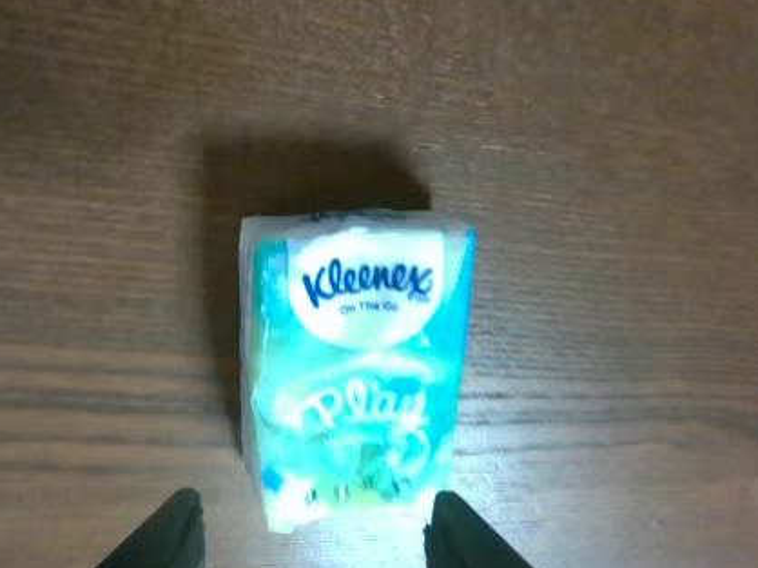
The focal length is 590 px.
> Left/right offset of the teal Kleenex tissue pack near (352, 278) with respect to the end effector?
right: 0.8 cm
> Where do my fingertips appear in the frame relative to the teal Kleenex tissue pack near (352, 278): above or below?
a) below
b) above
a)
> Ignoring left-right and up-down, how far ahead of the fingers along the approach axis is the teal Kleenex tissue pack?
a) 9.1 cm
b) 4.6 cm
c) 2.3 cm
b)
